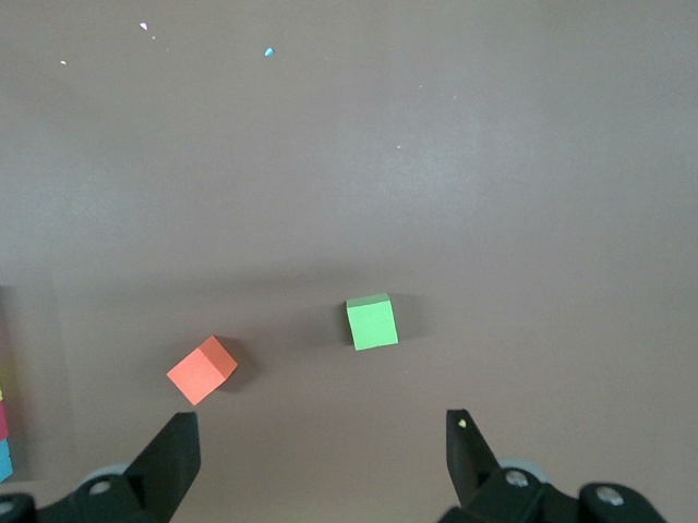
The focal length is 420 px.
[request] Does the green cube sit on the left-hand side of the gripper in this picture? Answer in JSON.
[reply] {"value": false}
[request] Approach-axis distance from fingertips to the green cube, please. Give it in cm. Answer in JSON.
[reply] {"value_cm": 39.4}
